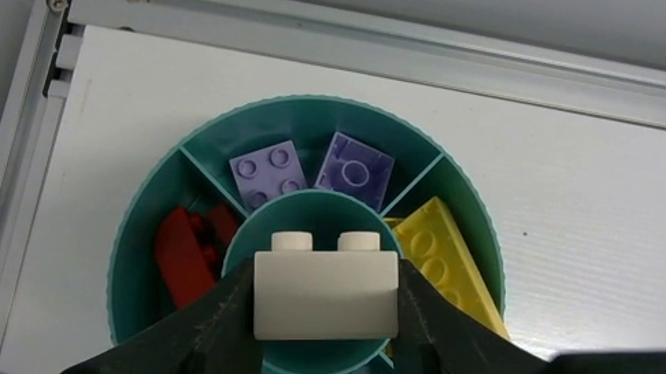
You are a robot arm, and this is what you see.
**Of the yellow lego near (450, 265) and the cream-white lego near (326, 297), is the yellow lego near (450, 265) the one that isn't nearer the camera?
(A) yes
(B) no**
A

**Were the wrist camera rolled upside down about its lens axis, would the yellow lego near (450, 265) show up to the left or right of the cream-white lego near (326, 297)?
(A) left
(B) right**
A

**Which side edge of the image, right or left, would the yellow lego near (450, 265) reach if pushed sideways along the longest route out?
(A) right
(B) left**
B

